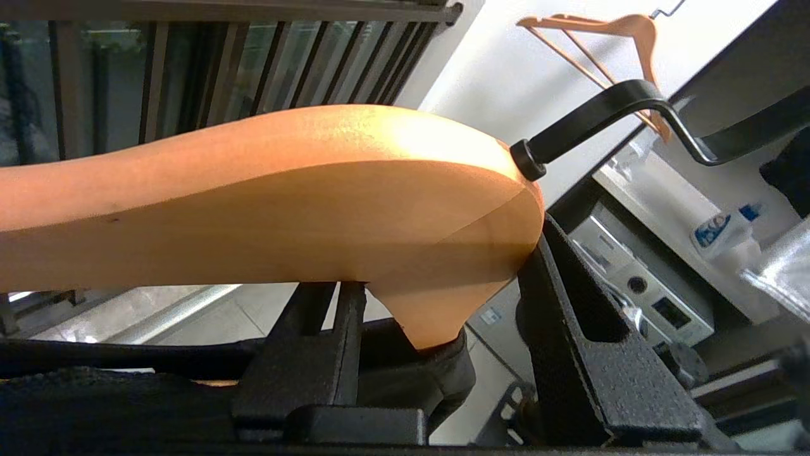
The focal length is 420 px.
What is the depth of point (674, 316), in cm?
133.1
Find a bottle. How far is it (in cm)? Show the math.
Location: (724, 230)
Edge pixels: (721, 212), (738, 243)
Size in the image = sqrt((738 - 721)**2 + (243 - 212)**2) = 35 px
True size ~ 11.1 cm
Distance = focal length * true size / size in the image = 420 * 11.1 / 35 = 133.2 cm
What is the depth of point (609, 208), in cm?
147.1
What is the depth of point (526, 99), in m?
1.263
